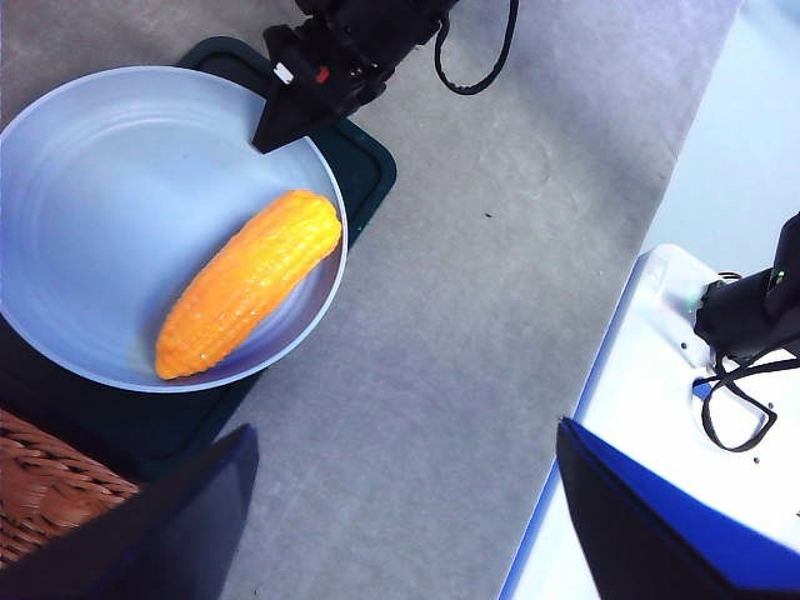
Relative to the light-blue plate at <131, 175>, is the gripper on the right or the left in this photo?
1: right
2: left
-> 1: right
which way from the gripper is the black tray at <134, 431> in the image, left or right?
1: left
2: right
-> 1: left
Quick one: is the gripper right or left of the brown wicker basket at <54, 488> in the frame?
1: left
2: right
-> 2: right
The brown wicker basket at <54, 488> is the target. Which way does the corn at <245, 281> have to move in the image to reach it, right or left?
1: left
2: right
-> 1: left
